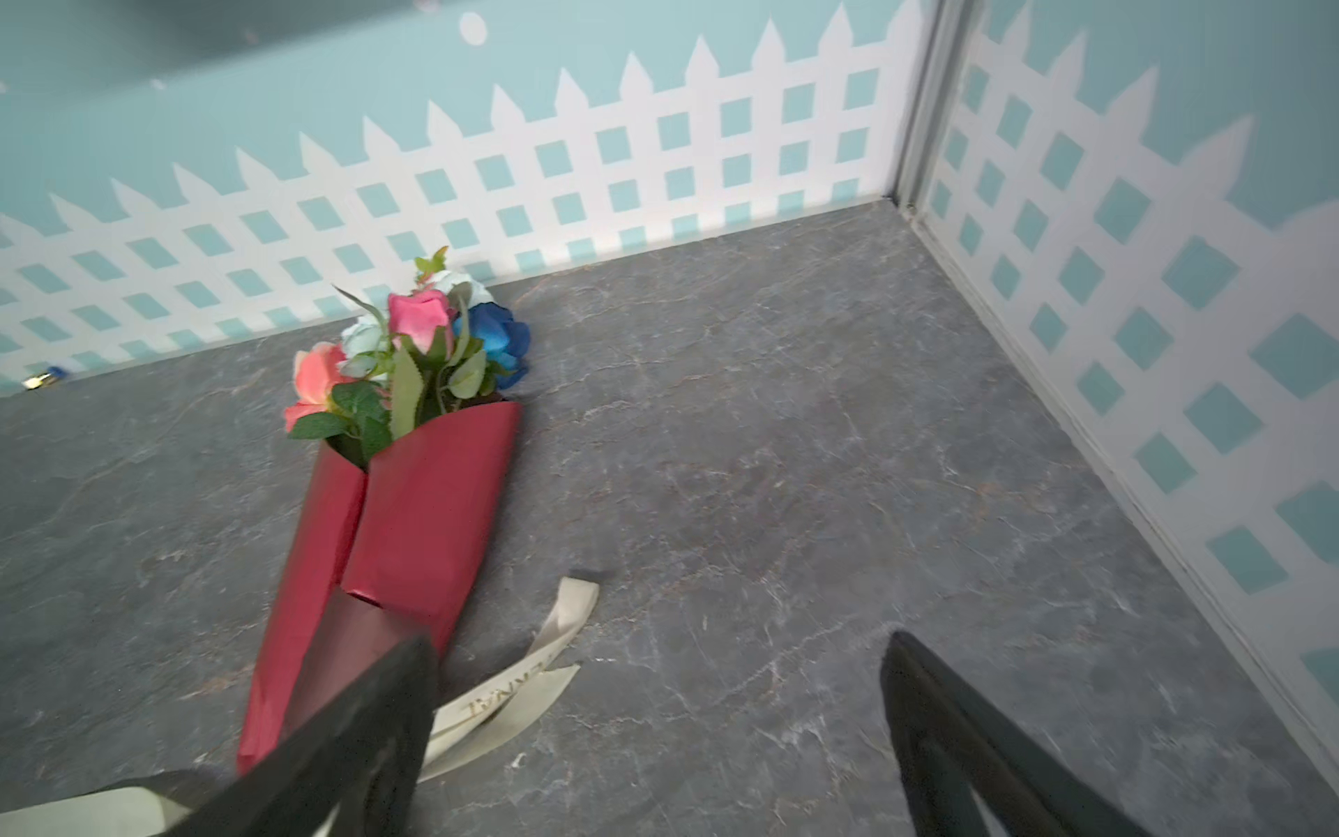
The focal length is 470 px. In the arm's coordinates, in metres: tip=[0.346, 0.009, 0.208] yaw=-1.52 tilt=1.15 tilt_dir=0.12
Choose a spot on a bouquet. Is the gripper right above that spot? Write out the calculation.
Bouquet: pixel (427, 508)
Where the gripper would land: (714, 753)
Error right in the image ≈ -0.163 m
Error up in the image ≈ 0.116 m
Image right, in the arm's axes = (cos(yaw), sin(yaw)) = (cos(-1.52), sin(-1.52)) = (0.051, -0.999)
Image up, in the arm's axes = (-sin(yaw), cos(yaw)) = (0.999, 0.051)
Move = error right × image right + error up × image up = -0.163 × (0.051, -0.999) + 0.116 × (0.999, 0.051) = (0.108, 0.169) m
New position = tip + move = (0.346, 0.009) + (0.108, 0.169) = (0.454, 0.178) m
Distance to move = √(0.108² + 0.169²) = 0.201 m
Lined up (within 0.02 m)? 0.201 ≥ 0.02, so no
